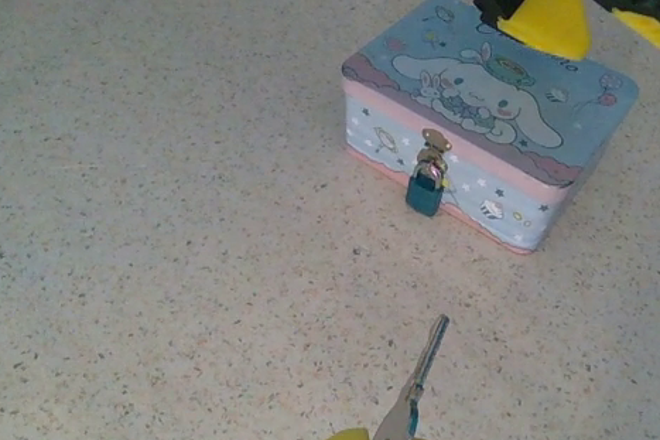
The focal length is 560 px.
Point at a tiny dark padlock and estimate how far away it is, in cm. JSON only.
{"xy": [428, 177], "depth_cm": 38.3}
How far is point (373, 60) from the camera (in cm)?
38.3
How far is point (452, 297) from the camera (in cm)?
36.7
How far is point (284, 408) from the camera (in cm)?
32.0
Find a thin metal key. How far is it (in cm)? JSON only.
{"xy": [395, 435], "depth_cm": 9.0}
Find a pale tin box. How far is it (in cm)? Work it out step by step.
Location: (526, 119)
Opposite edges: (369, 44), (587, 175)
Size in pixels = √((587 - 369)² + (175 - 44)²) = 254 px
Physical size ≈ 17.6 cm
Depth = focal length × physical size / size in pixels = 560 × 17.6 / 254 = 38.8 cm
